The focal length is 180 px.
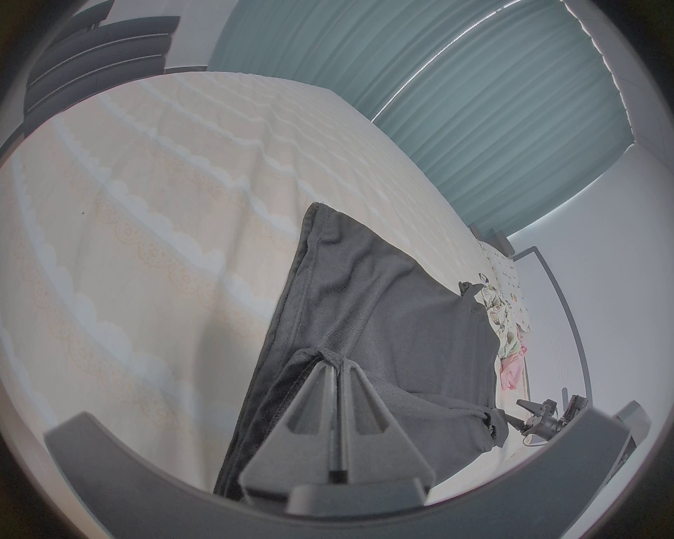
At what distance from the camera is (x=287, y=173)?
8.15 inches

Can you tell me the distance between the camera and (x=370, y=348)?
6.39 inches

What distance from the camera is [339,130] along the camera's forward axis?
0.432 m

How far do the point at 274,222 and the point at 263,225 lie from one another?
0.012 metres

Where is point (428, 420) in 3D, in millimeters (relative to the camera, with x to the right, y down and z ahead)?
(99, 164, 149)

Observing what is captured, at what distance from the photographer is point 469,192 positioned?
133.6 centimetres

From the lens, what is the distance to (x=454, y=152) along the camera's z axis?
1147 millimetres

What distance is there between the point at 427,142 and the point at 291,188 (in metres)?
1.533

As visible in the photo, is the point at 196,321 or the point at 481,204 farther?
the point at 481,204

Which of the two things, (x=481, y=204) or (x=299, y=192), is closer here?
(x=299, y=192)

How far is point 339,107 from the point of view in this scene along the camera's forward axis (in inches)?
25.56

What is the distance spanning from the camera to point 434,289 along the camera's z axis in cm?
29.4

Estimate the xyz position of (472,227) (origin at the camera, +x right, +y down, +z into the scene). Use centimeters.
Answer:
(135.1, -42.3, 153.1)

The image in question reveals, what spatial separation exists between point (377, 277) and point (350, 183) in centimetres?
17.9

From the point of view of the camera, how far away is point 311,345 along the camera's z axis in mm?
131

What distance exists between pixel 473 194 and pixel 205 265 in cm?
193.8

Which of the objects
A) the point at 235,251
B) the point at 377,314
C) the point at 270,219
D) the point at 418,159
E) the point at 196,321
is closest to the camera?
the point at 196,321

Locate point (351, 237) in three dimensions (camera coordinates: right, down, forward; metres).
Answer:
(0.017, -0.037, 0.211)

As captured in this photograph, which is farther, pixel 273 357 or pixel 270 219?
pixel 270 219

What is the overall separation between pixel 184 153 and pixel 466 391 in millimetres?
488

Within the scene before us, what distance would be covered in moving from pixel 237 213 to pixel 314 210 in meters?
0.084

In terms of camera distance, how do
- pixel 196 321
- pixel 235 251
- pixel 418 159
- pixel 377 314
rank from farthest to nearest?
pixel 418 159, pixel 377 314, pixel 235 251, pixel 196 321

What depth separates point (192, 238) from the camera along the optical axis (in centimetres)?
11.1
